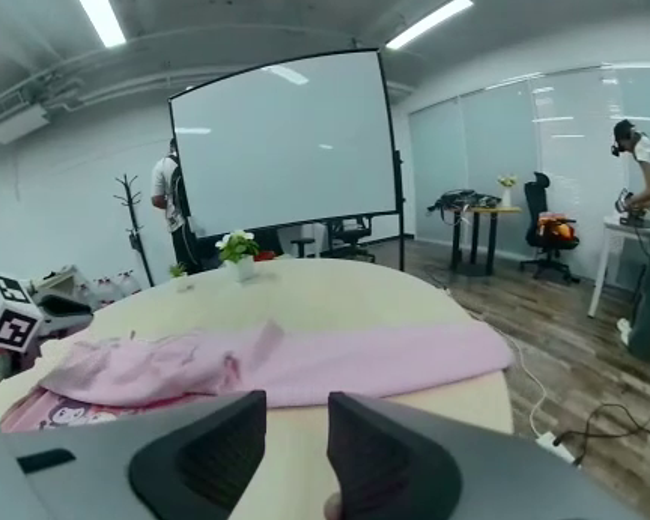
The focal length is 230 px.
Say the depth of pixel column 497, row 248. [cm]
The depth is 291.4 centimeters.
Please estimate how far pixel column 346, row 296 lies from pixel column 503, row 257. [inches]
I get 135.9 inches.
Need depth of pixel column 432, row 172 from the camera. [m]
It's roughly 3.725 meters from the lens.
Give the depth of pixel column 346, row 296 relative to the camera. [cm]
46.2 centimeters from the camera.
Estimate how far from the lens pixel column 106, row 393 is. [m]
About 0.175 meters.
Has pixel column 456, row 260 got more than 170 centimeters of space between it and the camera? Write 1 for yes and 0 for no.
1
